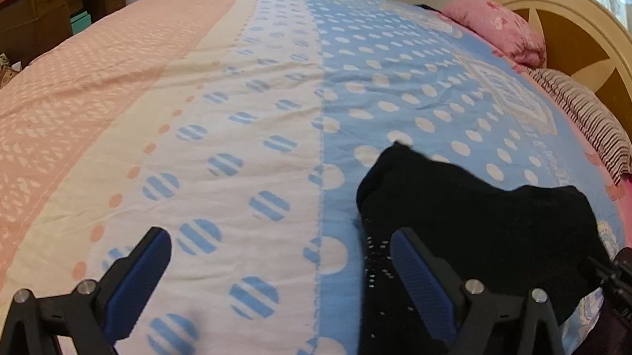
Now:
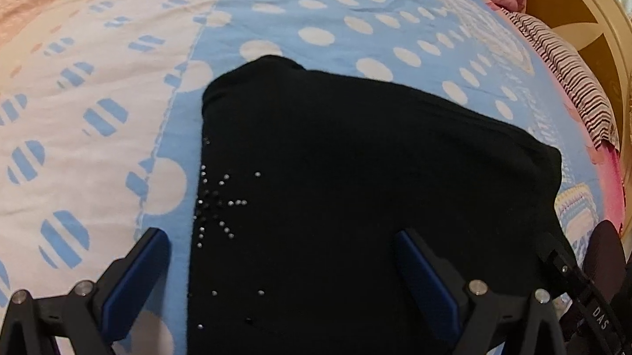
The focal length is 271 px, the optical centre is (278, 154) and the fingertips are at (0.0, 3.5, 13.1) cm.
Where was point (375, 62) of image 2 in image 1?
[441, 158]
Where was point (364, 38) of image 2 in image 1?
[431, 136]
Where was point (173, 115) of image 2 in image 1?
[326, 206]
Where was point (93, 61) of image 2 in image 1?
[237, 154]
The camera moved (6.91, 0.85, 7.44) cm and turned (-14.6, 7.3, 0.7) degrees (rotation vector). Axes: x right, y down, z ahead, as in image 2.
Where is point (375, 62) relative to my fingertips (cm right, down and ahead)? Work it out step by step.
Same point in image 1: (441, 158)
Lens distortion: too large to triangulate
Depth ≈ 21.3 cm
Right of the camera ≈ 8.4 cm
Down from the camera ≈ -7.9 cm
From the fingertips = (right, down, depth) − fingertips = (8.4, -7.9, 21.3) − (0.0, 3.5, 13.1) = (8.4, -11.4, 8.2) cm
Between the fingers? no
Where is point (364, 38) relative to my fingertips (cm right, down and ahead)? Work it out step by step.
Same point in image 1: (431, 136)
Lens distortion: too large to triangulate
Depth ≈ 23.4 cm
Right of the camera ≈ 8.3 cm
Down from the camera ≈ -11.3 cm
From the fingertips = (right, down, depth) − fingertips = (8.3, -11.3, 23.4) − (0.0, 3.5, 13.1) = (8.3, -14.8, 10.3) cm
Between the fingers? no
